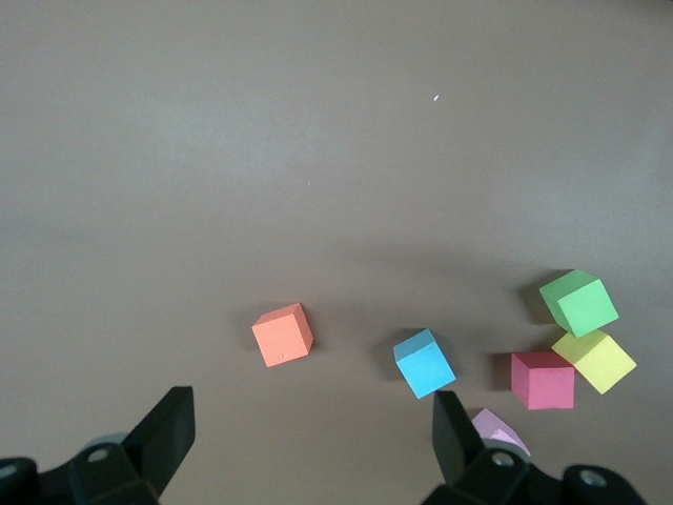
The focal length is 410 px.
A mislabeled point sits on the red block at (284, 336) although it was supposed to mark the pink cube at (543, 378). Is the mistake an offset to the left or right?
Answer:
left
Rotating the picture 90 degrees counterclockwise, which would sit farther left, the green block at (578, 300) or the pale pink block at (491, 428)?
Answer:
the green block
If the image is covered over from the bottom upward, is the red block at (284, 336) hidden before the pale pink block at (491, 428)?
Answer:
no
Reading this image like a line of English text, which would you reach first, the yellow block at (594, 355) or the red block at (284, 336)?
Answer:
the red block
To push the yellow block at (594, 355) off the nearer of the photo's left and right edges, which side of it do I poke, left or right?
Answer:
left
